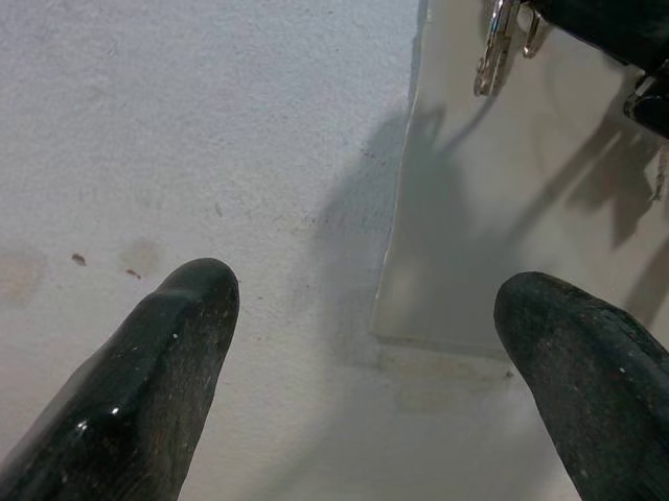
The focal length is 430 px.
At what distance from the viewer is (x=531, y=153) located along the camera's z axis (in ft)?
0.720

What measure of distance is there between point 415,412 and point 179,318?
247 millimetres

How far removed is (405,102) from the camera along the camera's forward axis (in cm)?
21.5

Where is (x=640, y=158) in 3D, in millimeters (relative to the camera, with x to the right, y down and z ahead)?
(155, -47, 218)

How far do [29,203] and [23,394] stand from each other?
0.453ft

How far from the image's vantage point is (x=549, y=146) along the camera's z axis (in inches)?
8.58

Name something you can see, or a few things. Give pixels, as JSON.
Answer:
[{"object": "keys", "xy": [494, 52]}]

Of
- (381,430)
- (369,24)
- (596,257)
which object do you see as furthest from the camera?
(381,430)

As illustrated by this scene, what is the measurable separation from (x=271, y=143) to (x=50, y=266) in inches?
6.16

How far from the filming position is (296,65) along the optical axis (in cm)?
21.2

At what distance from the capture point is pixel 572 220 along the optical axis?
0.757ft

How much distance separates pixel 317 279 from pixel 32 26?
193 millimetres

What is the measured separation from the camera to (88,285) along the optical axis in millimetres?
259

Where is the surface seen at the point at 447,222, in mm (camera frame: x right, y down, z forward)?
(60, -15, 235)

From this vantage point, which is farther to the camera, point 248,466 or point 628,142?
point 248,466

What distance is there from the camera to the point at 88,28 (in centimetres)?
21.0

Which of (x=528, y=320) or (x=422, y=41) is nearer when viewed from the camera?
(x=528, y=320)

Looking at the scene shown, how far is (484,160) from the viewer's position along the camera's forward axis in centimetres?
22.1
